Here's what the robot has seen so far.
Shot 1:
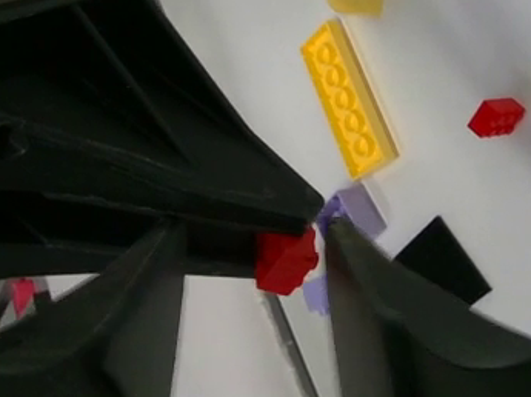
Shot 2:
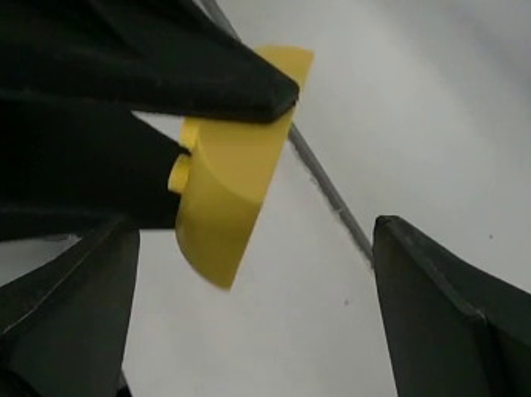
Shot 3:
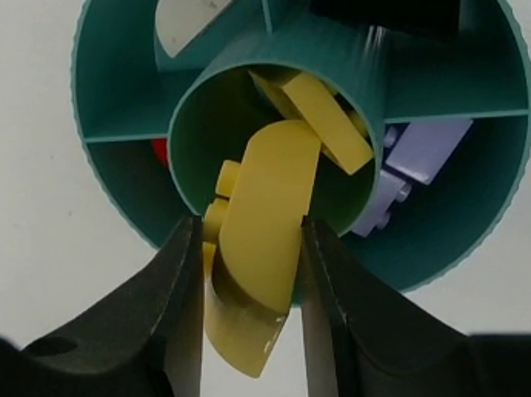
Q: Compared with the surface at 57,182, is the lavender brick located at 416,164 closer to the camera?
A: yep
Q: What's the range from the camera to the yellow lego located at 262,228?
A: Roughly 154 mm.
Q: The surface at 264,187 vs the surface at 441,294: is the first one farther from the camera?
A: nope
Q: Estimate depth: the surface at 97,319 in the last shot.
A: That's 86 mm.
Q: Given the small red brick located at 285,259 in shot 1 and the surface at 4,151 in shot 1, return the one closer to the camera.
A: The surface at 4,151 in shot 1, by the look of it.
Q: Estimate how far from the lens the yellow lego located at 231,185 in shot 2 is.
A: I'd estimate 125 mm.
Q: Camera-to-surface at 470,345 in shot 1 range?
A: Roughly 73 mm from the viewpoint.
